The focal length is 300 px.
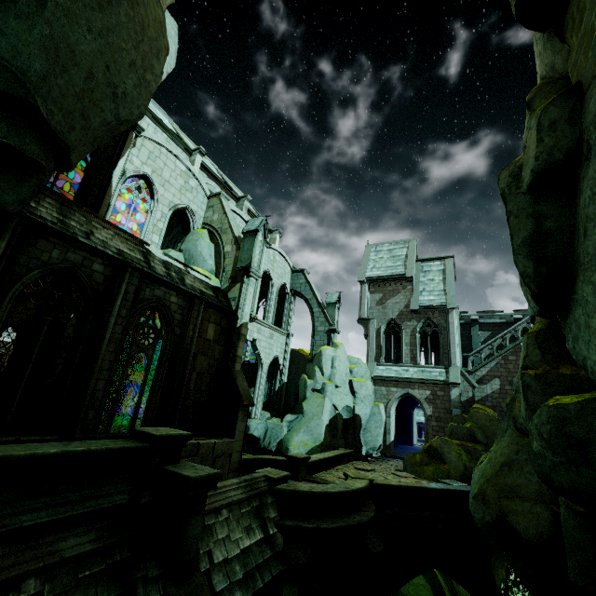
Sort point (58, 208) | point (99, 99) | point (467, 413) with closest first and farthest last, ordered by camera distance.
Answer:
point (99, 99) → point (58, 208) → point (467, 413)

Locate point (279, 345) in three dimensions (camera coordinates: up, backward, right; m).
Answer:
(-4.12, -26.12, -1.59)

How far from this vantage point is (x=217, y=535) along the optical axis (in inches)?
270

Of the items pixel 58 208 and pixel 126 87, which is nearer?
pixel 126 87

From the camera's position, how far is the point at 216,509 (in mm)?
7211

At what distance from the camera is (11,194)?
6.69 m

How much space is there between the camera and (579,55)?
24.4 ft

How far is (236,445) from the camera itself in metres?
12.8

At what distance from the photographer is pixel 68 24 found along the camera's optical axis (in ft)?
20.4

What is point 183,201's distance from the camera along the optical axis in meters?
17.9

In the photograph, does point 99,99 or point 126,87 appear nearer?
point 99,99

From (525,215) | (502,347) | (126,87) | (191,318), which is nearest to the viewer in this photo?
(126,87)

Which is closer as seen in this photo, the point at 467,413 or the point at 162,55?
the point at 162,55

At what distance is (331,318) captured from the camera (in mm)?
25875

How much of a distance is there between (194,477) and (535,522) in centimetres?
971

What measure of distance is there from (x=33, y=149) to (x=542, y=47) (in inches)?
561

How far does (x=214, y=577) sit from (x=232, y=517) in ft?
4.34

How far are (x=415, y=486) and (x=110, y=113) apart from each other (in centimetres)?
1651

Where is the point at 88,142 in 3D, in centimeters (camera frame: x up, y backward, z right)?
(432, -830, -585)

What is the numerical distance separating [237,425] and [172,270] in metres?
7.27

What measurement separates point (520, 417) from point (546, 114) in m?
9.24

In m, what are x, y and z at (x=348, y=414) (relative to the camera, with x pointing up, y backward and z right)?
(-8.84, -22.53, 3.84)

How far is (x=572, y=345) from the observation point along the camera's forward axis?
294 inches
